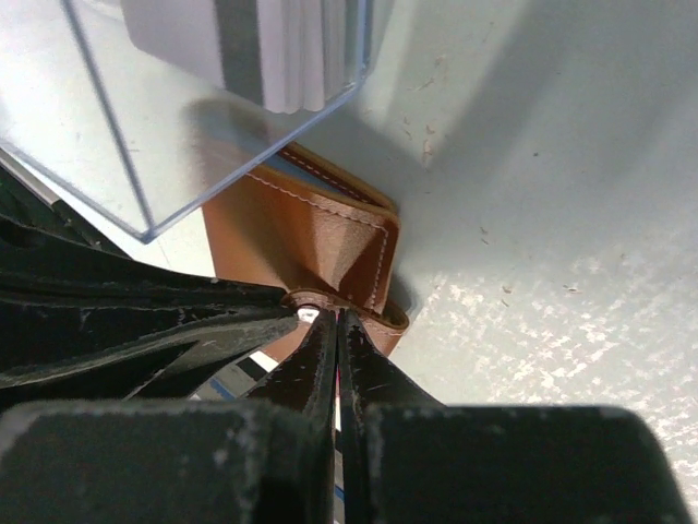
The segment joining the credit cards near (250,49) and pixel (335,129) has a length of 3.2 centimeters.
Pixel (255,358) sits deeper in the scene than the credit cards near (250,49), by 15.8 centimeters.
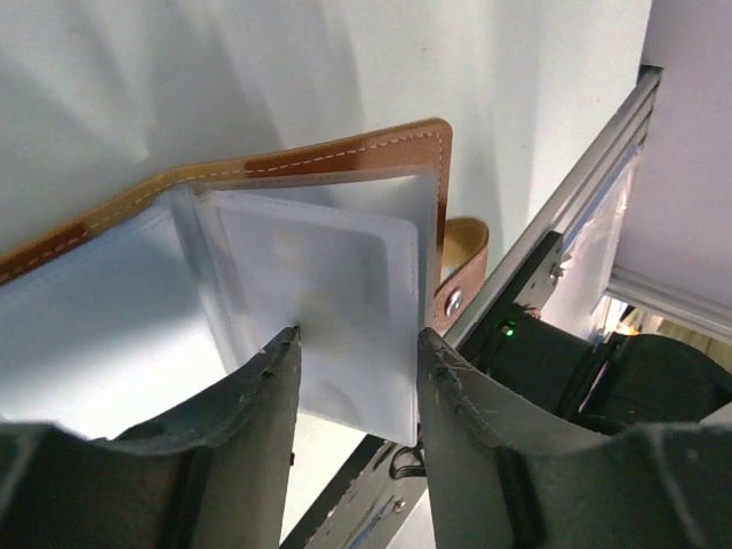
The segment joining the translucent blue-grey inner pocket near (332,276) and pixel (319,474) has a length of 16.0 centimeters.
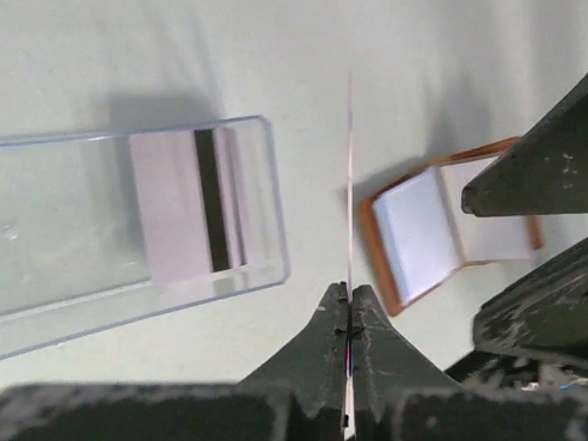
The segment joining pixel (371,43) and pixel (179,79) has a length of 14.5 centimeters.
